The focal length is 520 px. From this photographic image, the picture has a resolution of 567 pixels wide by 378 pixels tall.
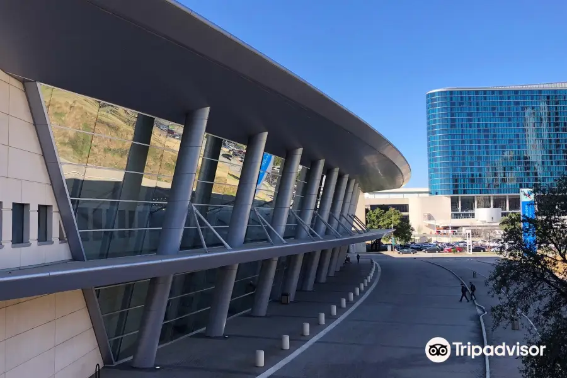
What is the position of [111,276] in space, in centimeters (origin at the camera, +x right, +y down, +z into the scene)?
(-372, 188, 1126)

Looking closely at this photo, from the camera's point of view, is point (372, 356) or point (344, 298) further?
point (344, 298)

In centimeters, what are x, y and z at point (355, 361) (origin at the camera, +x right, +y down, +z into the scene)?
(232, 560, 1694)

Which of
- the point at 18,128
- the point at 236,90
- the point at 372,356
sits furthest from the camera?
the point at 372,356

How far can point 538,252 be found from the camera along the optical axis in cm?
1213

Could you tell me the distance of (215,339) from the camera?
20.0 metres

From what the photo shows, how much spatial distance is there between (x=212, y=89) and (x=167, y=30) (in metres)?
3.91

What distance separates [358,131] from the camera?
21.4 meters

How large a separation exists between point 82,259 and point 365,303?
18740 mm

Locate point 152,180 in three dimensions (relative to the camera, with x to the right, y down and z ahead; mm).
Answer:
(-4377, -285, 17453)

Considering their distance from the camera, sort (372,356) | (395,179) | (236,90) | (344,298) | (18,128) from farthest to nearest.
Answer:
1. (395,179)
2. (344,298)
3. (372,356)
4. (236,90)
5. (18,128)

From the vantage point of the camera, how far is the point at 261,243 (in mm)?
22250

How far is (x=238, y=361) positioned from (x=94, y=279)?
7478 millimetres

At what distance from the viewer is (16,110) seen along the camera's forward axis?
38.5 ft

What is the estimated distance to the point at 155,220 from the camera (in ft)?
58.2

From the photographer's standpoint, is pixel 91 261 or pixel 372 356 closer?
pixel 91 261

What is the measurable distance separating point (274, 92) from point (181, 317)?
1031 centimetres

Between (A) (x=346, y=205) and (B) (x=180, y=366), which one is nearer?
(B) (x=180, y=366)

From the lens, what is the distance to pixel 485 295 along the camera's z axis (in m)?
32.2

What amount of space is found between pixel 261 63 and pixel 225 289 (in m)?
10.1

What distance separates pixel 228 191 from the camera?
2281 centimetres

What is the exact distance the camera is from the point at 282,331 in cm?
2144

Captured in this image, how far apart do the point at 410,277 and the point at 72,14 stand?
37.9m
